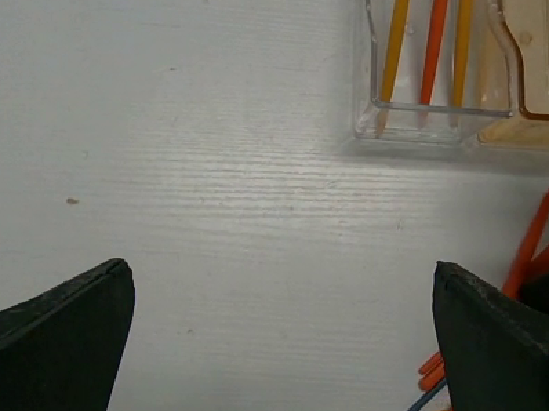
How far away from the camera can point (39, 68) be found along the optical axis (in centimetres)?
34.0

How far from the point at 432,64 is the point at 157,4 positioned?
6.98 inches

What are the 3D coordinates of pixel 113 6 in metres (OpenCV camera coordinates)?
(-0.101, -0.126, 0.348)

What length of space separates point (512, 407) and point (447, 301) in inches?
1.71

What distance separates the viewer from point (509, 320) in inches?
3.81

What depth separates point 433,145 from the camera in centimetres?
34.4

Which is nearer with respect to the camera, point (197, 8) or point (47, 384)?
point (47, 384)

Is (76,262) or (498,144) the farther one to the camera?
(498,144)

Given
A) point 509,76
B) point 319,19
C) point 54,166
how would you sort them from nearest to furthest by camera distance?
1. point 509,76
2. point 54,166
3. point 319,19

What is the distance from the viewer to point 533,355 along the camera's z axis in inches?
3.23

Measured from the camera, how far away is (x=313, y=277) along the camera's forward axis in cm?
32.7

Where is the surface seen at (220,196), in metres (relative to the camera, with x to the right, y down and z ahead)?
(-0.033, -0.005, 0.332)

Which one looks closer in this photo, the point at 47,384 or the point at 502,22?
the point at 47,384

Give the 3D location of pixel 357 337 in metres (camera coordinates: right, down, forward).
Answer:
(0.050, 0.079, 0.322)

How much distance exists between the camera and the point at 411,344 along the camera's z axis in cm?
32.3

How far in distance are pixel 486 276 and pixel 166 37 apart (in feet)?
0.824

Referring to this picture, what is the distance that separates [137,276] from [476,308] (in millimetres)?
247

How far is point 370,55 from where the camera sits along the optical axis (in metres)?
0.320

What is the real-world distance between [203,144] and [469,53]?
0.578ft

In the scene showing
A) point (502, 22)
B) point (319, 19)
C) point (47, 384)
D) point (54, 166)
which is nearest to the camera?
point (47, 384)

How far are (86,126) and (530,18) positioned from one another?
301 mm

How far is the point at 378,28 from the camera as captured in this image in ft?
1.143

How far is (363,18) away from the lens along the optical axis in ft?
1.145
